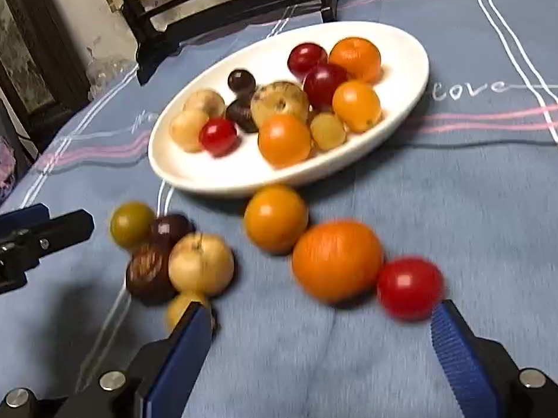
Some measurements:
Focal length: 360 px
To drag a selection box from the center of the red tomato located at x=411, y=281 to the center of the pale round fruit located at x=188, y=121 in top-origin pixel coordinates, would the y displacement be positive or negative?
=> negative
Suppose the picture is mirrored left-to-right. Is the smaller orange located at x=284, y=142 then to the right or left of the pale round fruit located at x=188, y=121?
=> left
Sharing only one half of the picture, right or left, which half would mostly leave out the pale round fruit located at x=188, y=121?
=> right
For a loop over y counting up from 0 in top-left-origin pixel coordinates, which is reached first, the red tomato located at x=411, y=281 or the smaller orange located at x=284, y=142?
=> the smaller orange
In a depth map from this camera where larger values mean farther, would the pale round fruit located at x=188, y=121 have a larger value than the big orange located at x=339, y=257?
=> yes
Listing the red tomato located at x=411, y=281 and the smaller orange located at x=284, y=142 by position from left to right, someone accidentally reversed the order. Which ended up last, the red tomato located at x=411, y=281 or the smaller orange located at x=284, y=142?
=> the smaller orange
